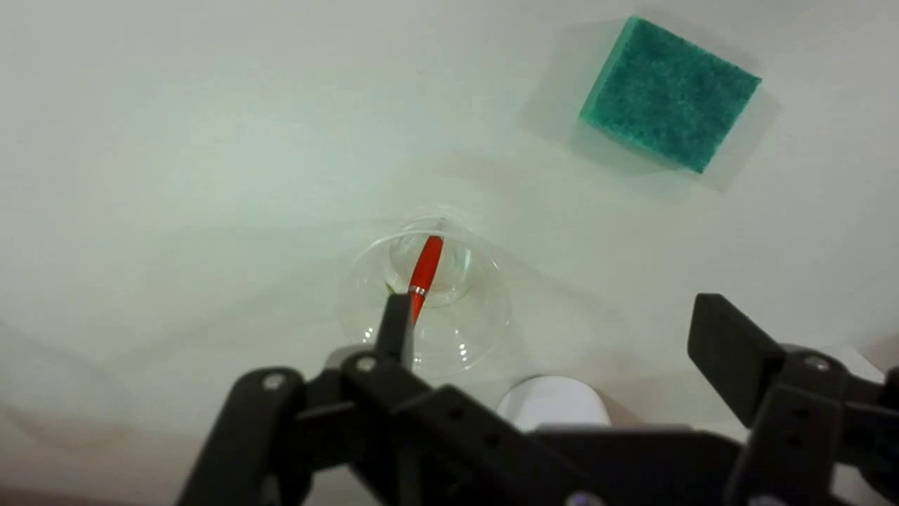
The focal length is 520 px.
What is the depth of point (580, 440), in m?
0.094
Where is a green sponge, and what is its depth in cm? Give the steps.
Pixel: (669, 95)
Edge pixels: (604, 65), (729, 129)
Apparent span = sqrt((729 - 604)^2 + (129 - 65)^2) = 140 px
Real span: about 8.3 cm
Distance = focal length * real span / apparent span = 520 * 8.3 / 140 = 30.8 cm
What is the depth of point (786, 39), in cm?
29.4
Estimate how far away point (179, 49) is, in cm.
30.1
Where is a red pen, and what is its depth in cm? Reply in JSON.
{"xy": [429, 258], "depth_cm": 34.4}
